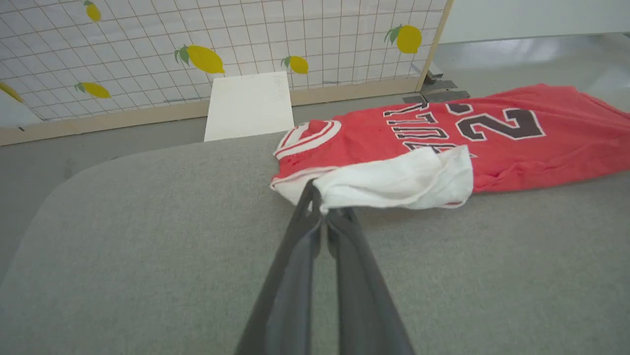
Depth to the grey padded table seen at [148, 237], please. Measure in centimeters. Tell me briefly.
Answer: The camera sees the grey padded table seen at [148, 237] at a depth of 21.9 centimeters.
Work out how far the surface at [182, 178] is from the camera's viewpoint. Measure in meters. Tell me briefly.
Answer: The surface at [182, 178] sits 0.259 meters from the camera.
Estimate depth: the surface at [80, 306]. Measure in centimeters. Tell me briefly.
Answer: The surface at [80, 306] sits 18.7 centimeters from the camera.
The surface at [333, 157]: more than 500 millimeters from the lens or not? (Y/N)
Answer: N
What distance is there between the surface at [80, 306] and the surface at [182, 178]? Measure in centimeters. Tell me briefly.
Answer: The surface at [182, 178] lies at a distance from the surface at [80, 306] of about 13.6 centimeters.
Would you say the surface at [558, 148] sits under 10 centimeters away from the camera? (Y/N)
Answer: N
